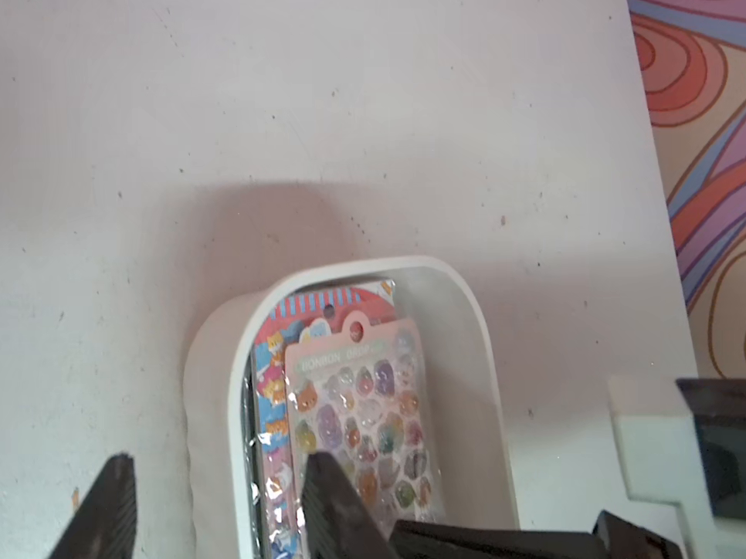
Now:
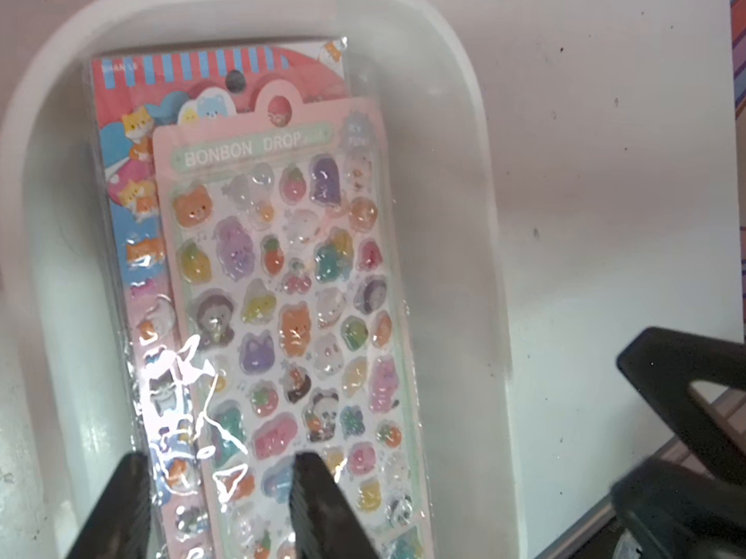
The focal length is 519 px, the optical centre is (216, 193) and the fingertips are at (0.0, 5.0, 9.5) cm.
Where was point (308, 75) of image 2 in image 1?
[372, 305]
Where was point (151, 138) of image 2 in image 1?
[284, 352]
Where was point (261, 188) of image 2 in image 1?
[345, 384]
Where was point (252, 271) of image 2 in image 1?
[340, 444]
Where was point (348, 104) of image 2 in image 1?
[397, 324]
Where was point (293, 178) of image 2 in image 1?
[365, 377]
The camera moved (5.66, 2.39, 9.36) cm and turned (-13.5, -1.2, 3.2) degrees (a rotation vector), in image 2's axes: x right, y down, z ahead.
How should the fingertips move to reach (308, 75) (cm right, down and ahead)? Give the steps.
In image 1: (372, 305)
Lens distortion: small, but non-square pixels can throw off triangulation
Estimated depth ≈ 18.1 cm
Right of the camera ≈ 3.2 cm
Down from the camera ≈ -3.9 cm
Offset = (right, down, depth) - fingertips = (3.2, -3.9, 18.1) - (0.0, 5.0, 9.5) = (3.2, -8.9, 8.6) cm
Between the fingers? no
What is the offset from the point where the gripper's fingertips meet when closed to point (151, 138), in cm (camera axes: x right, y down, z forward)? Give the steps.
In image 1: (284, 352)
Lens distortion: small
Corrected for the turn = (284, 352) rotated by (13.5, 1.2, -3.2) degrees = (297, 221)
Parallax in x = 297 - 151 = 146 px
Pixels from centre = 297 - 216 = 81 px
Depth = (focal length × move right - pixels from centre × move ahead) / parallax = (519 × 5.66 - 81 × 9.36) / 146 = (2937.54 - 758.16) / 146 = 2179.38 / 146 = 14.9 cm
Right of the camera = (x - centre x) × depth / focal length = (151 - 216) × 14.9 / 519 = -1.9 cm
Down from the camera = (y - centre y) × depth / focal length = (138 - 193) × 14.9 / 519 = -1.6 cm
Offset = (right, down, depth) - fingertips = (-1.9, -1.6, 14.9) - (0.0, 5.0, 9.5) = (-1.9, -6.6, 5.4) cm
Between the fingers? no
